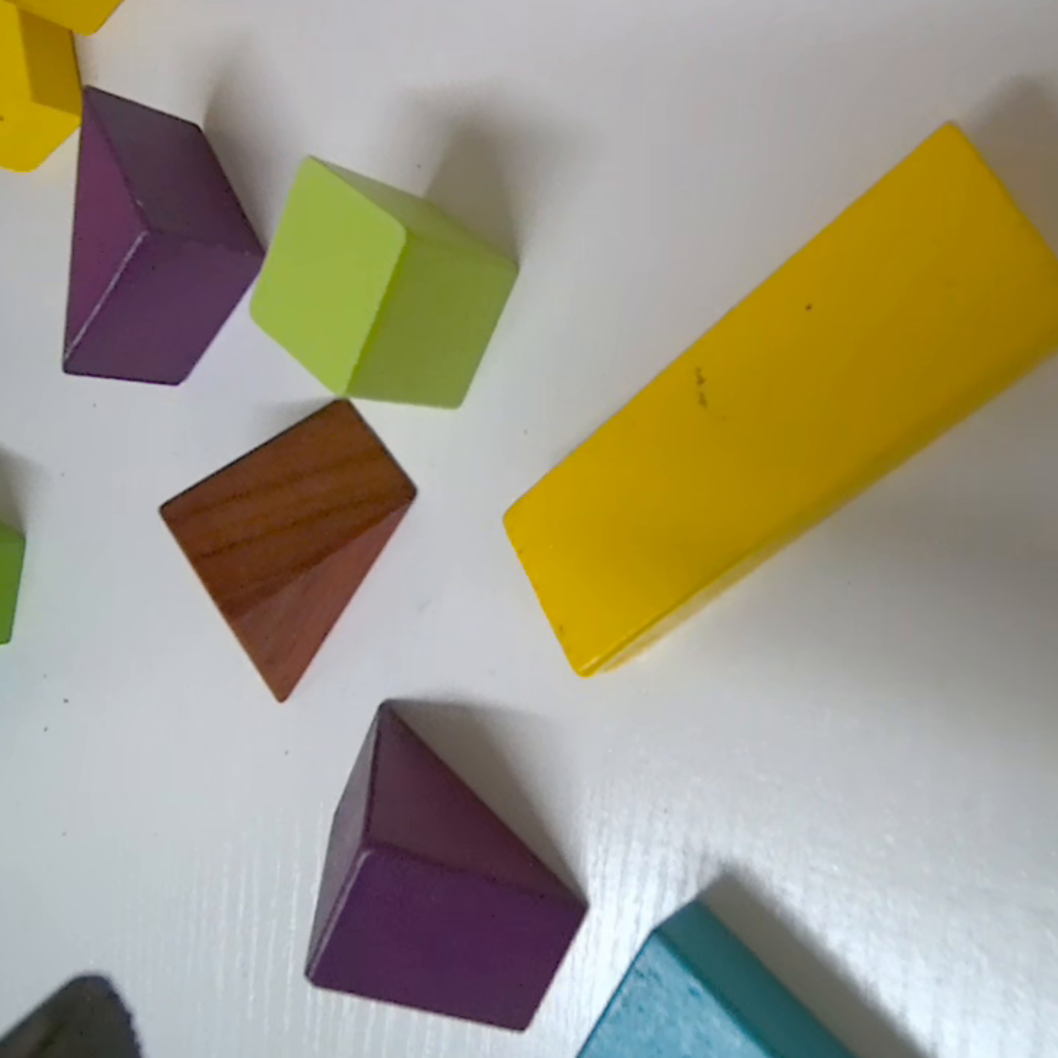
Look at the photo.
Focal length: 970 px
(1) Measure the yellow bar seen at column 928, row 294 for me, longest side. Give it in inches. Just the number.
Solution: 3.4
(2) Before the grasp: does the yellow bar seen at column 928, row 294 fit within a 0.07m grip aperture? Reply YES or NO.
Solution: YES.
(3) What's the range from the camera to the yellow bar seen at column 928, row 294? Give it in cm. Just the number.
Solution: 12.8
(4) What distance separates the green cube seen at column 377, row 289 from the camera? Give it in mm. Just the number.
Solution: 157
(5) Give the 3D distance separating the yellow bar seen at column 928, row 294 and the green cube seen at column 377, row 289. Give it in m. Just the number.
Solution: 0.084
